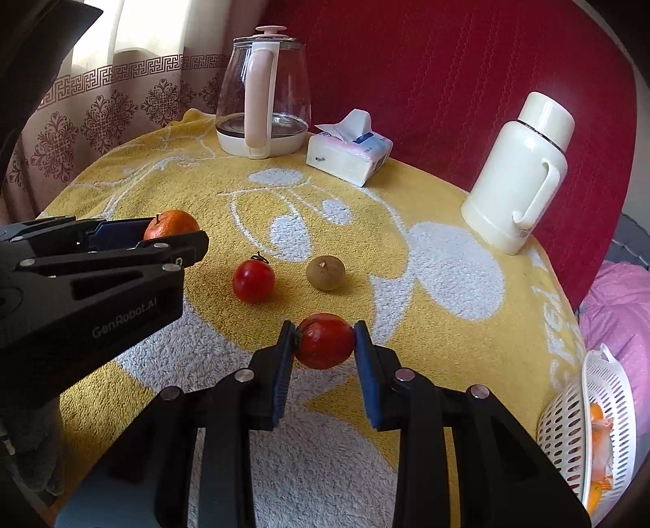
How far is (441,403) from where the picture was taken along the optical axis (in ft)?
0.21

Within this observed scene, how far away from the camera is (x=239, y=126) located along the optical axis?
0.30m

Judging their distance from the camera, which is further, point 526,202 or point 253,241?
point 526,202

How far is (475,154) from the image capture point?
65.9 centimetres

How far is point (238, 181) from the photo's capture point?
26.1 cm

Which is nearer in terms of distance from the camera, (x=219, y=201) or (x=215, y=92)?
(x=219, y=201)

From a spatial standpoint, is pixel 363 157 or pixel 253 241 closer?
pixel 253 241

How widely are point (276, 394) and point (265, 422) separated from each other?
10 mm

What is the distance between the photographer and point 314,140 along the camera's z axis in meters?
0.31

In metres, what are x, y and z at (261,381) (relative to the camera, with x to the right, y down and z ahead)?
(-0.020, 0.039, 0.076)

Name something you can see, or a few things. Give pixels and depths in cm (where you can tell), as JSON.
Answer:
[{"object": "small red tomato", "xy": [325, 340], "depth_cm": 10.5}, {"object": "white slotted basket", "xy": [585, 423]}, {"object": "brown longan", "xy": [326, 273], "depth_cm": 17.4}, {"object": "stem", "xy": [259, 257]}]

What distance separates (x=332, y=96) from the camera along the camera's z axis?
718 millimetres

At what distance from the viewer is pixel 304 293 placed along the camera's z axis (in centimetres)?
18.1

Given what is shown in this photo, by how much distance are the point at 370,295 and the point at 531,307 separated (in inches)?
8.62

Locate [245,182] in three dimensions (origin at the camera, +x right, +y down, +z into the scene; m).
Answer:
(-0.086, -0.094, 0.261)

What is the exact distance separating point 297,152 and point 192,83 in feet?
1.92

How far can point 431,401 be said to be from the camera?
0.06 meters

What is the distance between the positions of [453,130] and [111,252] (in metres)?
0.89
